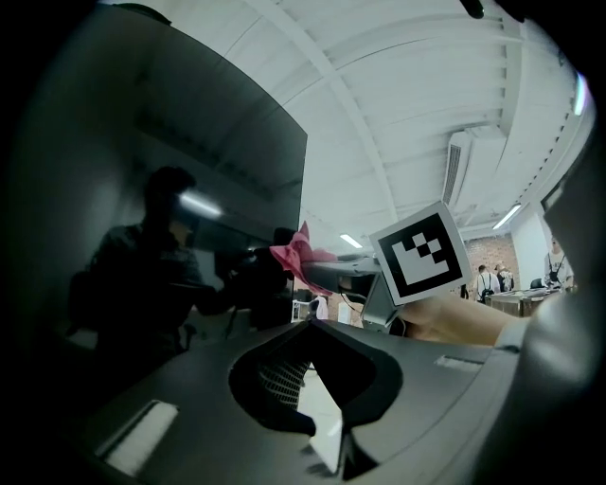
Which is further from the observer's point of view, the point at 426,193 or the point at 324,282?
the point at 426,193

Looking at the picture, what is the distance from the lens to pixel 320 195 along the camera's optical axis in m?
2.46

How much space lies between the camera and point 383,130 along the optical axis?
117.4 cm

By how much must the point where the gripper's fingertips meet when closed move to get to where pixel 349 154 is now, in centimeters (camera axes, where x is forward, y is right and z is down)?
(146.4, 54.4, -116.6)

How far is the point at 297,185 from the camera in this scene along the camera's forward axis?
0.978 feet

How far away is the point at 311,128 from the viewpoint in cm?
128.9

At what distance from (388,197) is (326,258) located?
103.53 inches

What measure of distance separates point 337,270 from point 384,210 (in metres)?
3.06

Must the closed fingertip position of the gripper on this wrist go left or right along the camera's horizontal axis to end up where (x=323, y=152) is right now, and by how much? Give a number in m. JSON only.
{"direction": "right", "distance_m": 0.215}

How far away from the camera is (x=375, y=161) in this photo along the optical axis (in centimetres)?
158.9

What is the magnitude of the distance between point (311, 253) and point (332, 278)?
55mm

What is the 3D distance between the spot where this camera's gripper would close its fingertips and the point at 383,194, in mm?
2655

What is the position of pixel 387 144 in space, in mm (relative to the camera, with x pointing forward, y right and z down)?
(1327, 950, -1155)

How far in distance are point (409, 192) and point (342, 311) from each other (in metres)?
3.44

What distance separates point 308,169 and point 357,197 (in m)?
1.05

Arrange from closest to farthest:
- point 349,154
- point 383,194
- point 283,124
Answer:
point 283,124 → point 349,154 → point 383,194

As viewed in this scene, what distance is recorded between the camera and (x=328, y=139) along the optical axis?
4.620 ft

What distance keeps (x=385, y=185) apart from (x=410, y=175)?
1.307 ft

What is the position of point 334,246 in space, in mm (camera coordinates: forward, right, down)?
(4940, 1022, 94)

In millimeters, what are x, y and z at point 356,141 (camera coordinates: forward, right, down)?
(1379, 581, -1170)

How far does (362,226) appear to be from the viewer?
3505 mm

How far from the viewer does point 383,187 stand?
2021 millimetres

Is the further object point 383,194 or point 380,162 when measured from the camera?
point 383,194

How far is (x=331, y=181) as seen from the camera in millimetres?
2089

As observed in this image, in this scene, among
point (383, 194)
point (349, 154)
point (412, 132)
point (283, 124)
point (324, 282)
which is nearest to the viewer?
point (324, 282)
